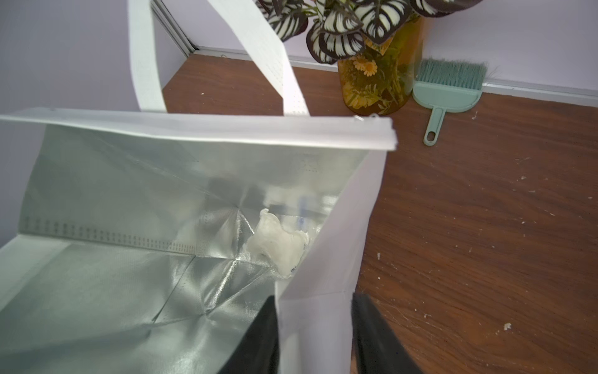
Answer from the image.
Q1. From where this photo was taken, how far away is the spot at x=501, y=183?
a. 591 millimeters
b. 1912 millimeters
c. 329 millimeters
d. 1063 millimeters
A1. c

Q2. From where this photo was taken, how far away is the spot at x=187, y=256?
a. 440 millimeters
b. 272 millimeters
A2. b

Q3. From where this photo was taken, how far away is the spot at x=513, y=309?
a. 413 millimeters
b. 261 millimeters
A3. b

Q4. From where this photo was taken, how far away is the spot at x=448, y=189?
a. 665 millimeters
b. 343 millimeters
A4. b

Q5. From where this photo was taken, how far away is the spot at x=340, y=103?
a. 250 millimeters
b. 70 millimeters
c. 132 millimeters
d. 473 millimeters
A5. d

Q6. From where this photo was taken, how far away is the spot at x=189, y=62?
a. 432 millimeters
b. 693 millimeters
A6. b

